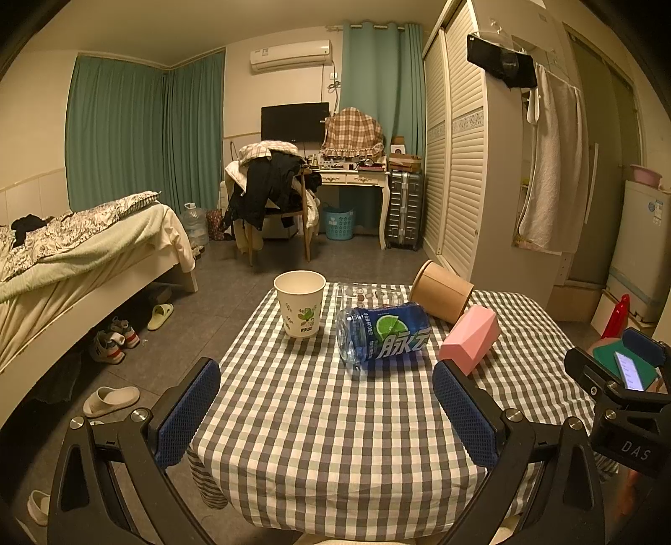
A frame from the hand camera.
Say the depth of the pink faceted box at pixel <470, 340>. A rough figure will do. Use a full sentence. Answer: The estimated depth of the pink faceted box at pixel <470, 340> from the camera is 27 cm.
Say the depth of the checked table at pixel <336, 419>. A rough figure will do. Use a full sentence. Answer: The estimated depth of the checked table at pixel <336, 419> from the camera is 24 cm.
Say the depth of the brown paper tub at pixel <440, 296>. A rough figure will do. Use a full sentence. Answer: The estimated depth of the brown paper tub at pixel <440, 296> from the camera is 36 cm.
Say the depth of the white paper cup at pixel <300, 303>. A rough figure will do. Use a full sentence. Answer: The estimated depth of the white paper cup at pixel <300, 303> from the camera is 33 cm.
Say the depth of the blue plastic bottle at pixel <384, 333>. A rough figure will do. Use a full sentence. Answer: The estimated depth of the blue plastic bottle at pixel <384, 333> from the camera is 29 cm.
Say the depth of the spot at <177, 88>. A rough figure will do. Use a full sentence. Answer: The estimated depth of the spot at <177, 88> from the camera is 218 cm.
